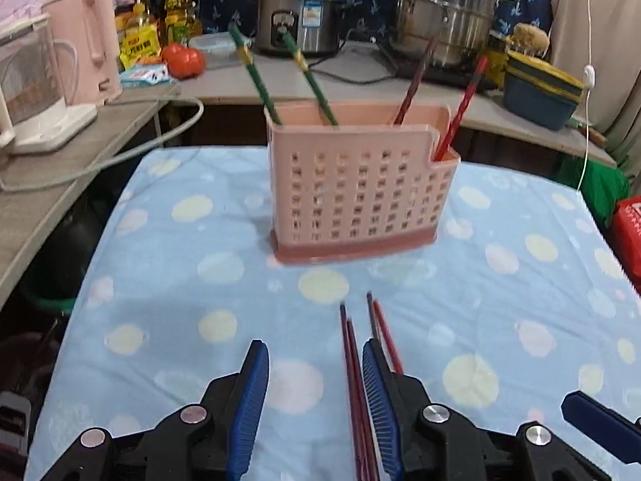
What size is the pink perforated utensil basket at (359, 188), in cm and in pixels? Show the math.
Actual size ~ 15.7 cm
Opposite edges: (360, 101), (370, 256)
Apparent size = sqrt((370 - 360)**2 + (256 - 101)**2) = 155 px
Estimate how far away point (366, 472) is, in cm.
20.8
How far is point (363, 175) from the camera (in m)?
0.29
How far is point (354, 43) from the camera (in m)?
1.04
